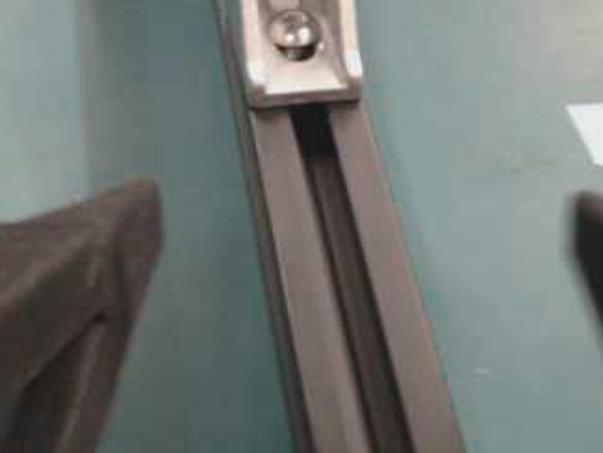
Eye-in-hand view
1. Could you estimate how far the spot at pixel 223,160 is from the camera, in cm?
Approximately 23.2 centimetres.
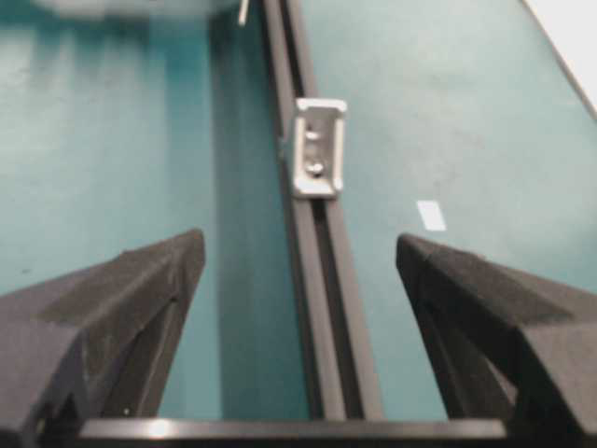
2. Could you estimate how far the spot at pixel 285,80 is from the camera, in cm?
Approximately 28.2 centimetres.
